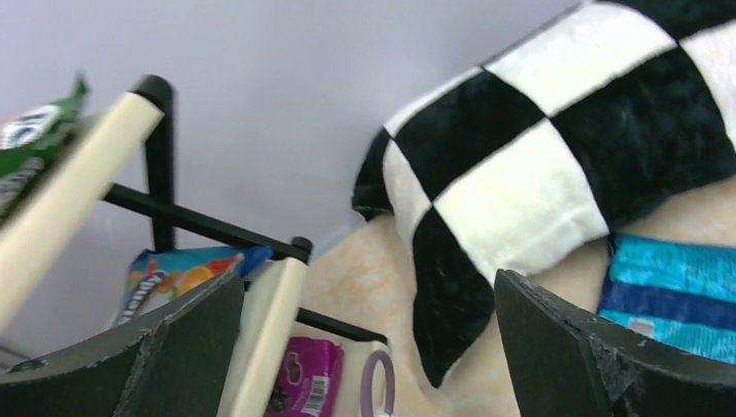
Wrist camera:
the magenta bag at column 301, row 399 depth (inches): 20
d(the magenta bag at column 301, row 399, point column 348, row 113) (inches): 16
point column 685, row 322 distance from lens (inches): 17
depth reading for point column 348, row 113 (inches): 27
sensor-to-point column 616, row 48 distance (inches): 18
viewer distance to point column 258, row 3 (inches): 22
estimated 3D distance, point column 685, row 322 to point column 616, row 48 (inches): 11
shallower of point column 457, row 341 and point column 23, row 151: point column 23, row 151
